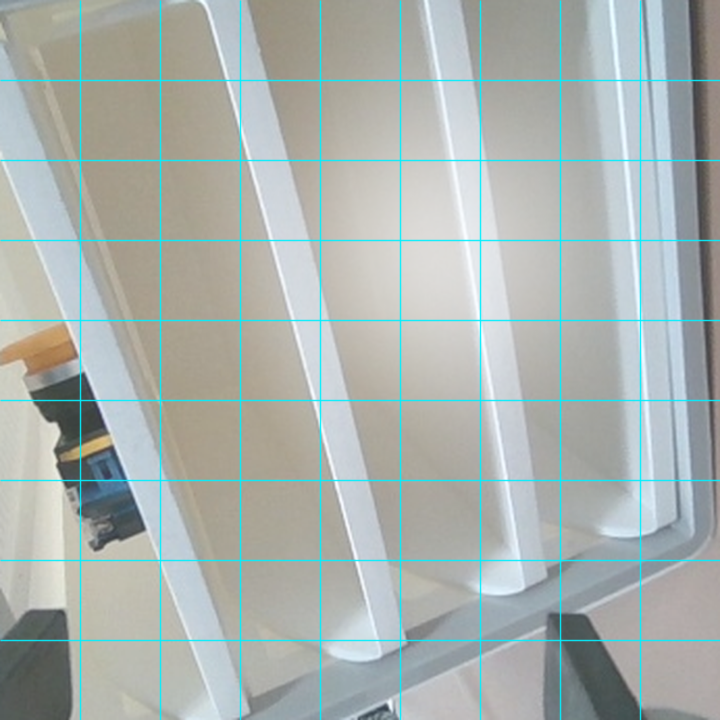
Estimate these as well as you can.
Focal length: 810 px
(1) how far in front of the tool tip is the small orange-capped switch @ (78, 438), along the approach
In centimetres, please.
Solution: About 11 cm
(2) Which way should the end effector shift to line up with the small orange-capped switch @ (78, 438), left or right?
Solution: Left
